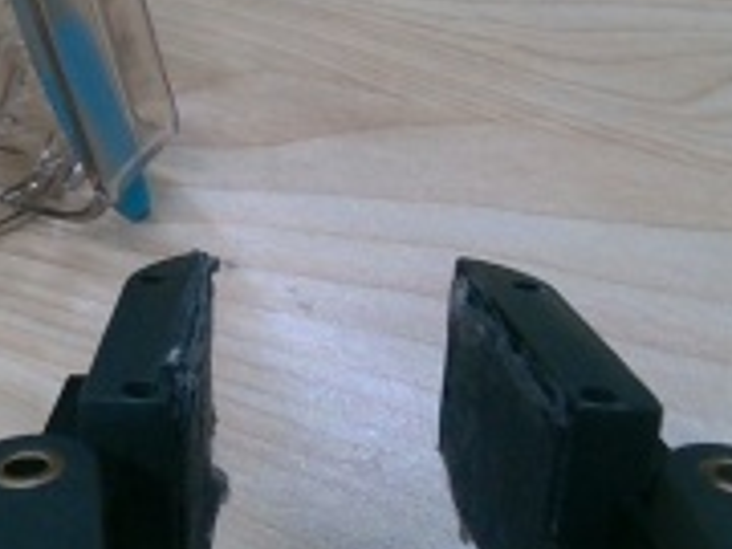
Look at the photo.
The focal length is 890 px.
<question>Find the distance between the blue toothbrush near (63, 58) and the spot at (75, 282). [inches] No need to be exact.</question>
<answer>2</answer>
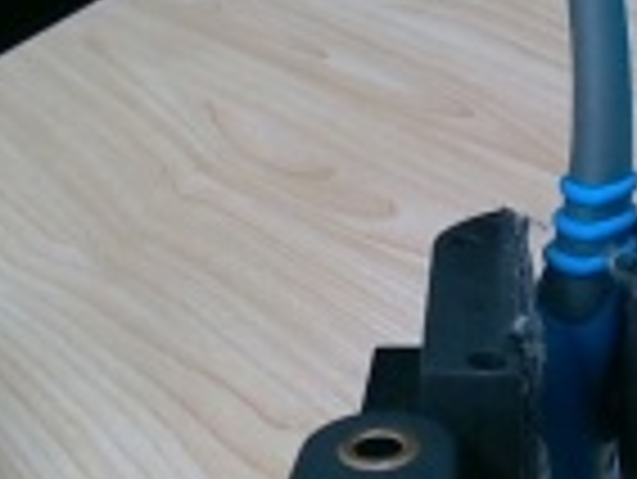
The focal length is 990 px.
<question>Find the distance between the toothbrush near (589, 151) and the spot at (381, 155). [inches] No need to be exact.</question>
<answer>13</answer>
